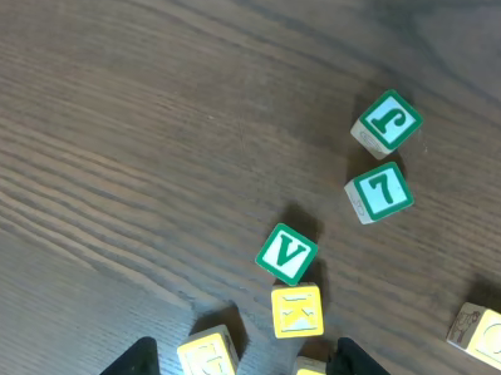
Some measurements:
More than 50 mm wide: is that true of the yellow-edged block near (294, 300)? (Y/N)
Answer: N
